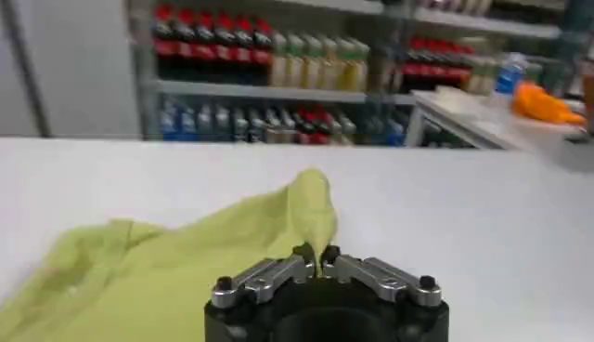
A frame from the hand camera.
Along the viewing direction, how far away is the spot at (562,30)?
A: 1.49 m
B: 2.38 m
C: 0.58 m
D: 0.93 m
A
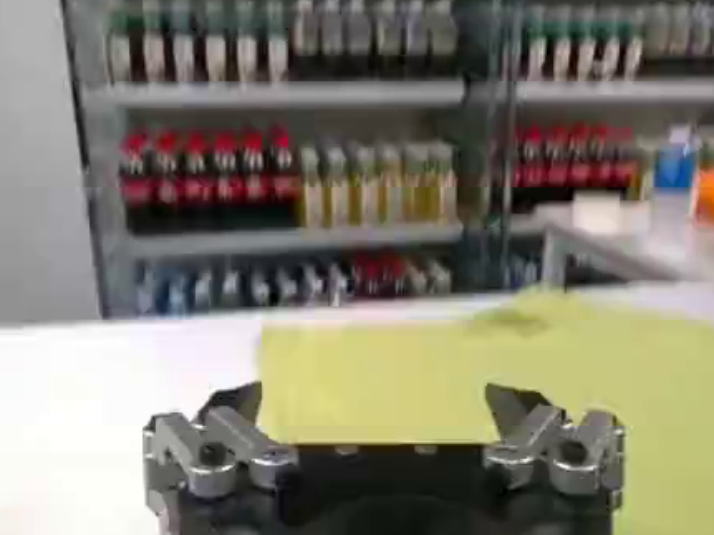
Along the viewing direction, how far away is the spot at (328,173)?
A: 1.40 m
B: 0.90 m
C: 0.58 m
A
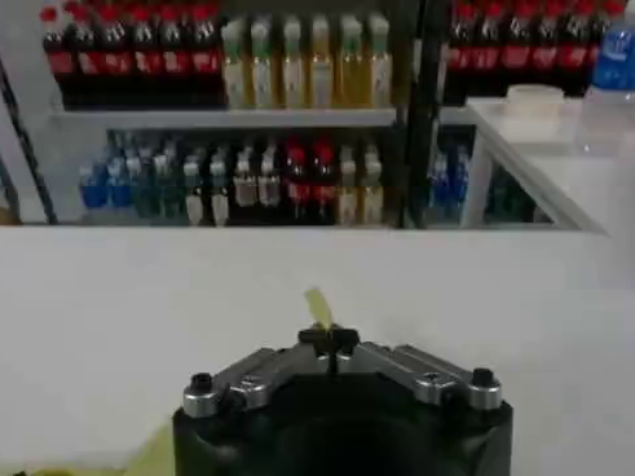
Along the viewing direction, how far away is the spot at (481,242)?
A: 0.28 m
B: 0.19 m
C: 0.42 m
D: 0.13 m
C
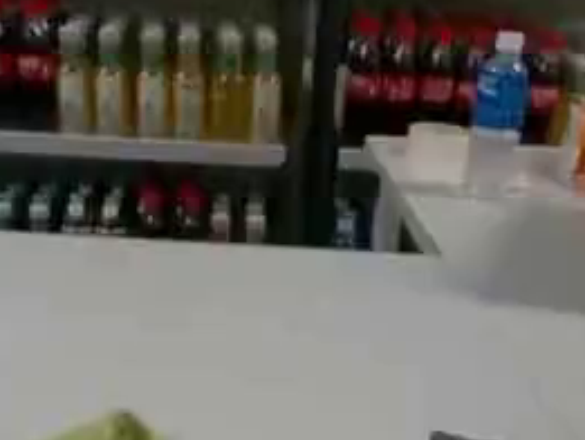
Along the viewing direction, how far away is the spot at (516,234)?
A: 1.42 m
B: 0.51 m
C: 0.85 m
C
